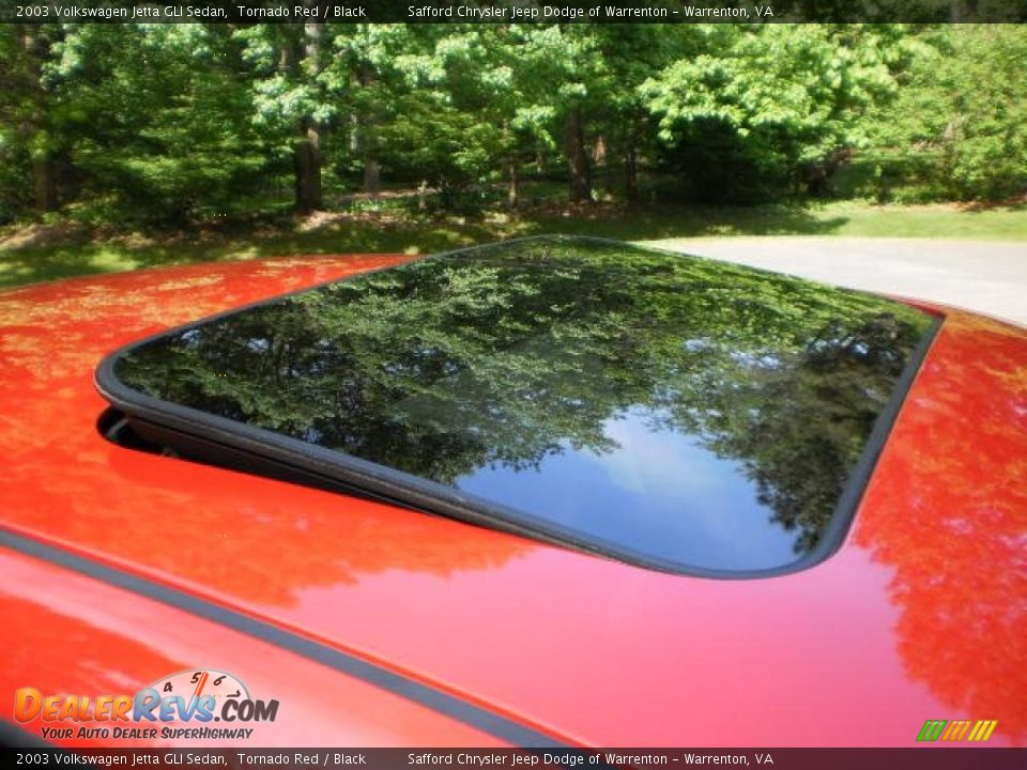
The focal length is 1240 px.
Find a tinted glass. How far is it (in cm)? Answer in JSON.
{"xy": [570, 387], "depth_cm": 101.9}
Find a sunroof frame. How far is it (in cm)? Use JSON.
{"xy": [428, 492], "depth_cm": 86.4}
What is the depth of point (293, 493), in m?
0.890
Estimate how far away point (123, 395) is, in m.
0.966
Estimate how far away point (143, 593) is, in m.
0.796
